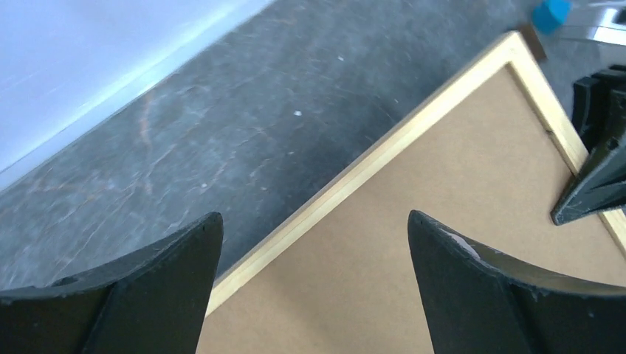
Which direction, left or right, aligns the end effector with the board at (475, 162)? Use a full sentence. To reach the board at (475, 162), the hand has to go right.
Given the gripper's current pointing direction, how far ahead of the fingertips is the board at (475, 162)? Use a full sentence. The forward offset of the board at (475, 162) from the gripper's fingertips along the approach axis is 9.8 cm.
